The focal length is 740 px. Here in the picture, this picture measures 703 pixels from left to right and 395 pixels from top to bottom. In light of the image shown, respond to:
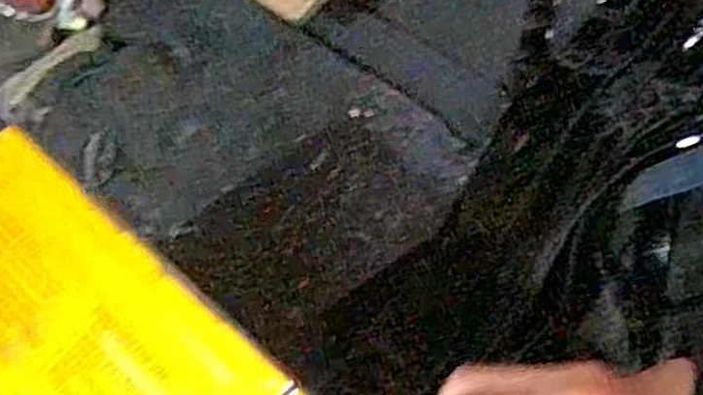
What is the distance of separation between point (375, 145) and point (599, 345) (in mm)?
242

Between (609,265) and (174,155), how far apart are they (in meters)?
0.37

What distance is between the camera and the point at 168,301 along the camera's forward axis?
1.138ft

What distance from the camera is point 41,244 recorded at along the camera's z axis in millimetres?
366

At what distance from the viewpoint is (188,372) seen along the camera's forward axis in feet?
1.11

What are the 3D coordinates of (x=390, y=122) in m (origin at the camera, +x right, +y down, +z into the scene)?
(0.035, -0.065, 0.643)

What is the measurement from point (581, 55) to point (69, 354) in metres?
0.50

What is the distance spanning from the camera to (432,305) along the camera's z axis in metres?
0.56

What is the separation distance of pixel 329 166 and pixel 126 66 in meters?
0.22

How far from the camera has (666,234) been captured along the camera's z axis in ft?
1.92

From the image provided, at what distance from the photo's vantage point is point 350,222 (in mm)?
594

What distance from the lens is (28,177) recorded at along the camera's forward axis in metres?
0.38

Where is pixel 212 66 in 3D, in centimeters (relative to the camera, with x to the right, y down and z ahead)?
(-12.5, -12.0, 68.4)

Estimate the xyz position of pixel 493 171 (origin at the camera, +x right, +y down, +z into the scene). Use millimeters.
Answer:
(120, -22, 616)

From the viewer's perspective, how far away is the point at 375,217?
598 mm

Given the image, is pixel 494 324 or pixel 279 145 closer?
pixel 494 324

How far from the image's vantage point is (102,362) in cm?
34.5

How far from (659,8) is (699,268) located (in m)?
0.25

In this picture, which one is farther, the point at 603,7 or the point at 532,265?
the point at 603,7

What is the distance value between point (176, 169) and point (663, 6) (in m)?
0.46
